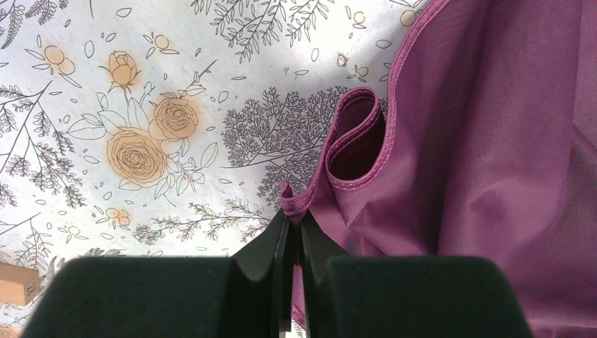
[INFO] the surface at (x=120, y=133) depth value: 192mm
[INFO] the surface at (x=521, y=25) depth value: 142mm
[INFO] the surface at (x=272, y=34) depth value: 167mm
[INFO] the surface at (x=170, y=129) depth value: 190mm
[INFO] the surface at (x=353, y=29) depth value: 165mm
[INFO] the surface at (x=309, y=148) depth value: 195mm
